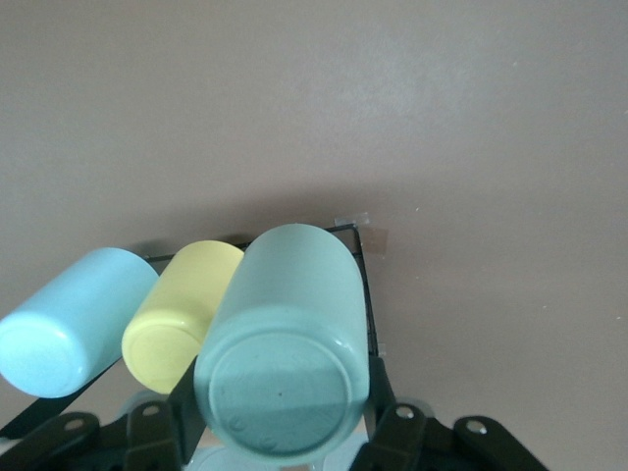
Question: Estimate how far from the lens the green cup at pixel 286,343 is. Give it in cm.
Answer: 10.9 cm

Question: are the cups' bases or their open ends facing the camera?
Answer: bases facing the camera

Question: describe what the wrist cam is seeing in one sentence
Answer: Three plastic cups, one blue, one yellow and one pale teal, rest with their bases toward the camera on a black rack by a plain greyish-beige wall, with black gripper parts along the bottom edge.

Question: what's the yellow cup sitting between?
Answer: The yellow cup is between the blue cup on its left and the pale teal cup on its right.

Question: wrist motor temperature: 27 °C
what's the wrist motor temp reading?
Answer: 27 °C

